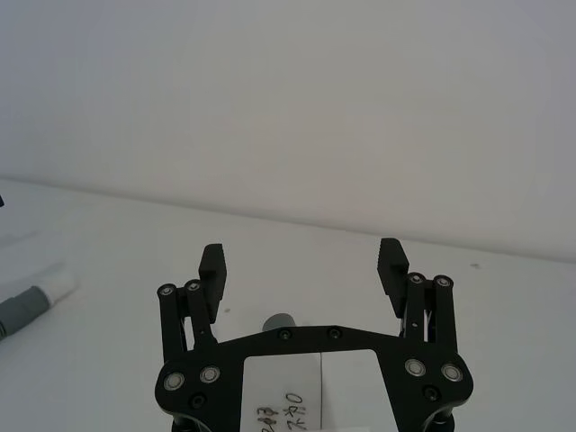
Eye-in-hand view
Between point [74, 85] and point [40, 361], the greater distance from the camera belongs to point [74, 85].
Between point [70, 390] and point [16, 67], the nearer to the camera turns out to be point [70, 390].
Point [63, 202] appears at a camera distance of nineteen inches.
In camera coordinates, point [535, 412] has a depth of ten inches.
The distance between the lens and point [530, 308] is fourteen inches.
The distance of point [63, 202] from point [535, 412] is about twenty-two inches.
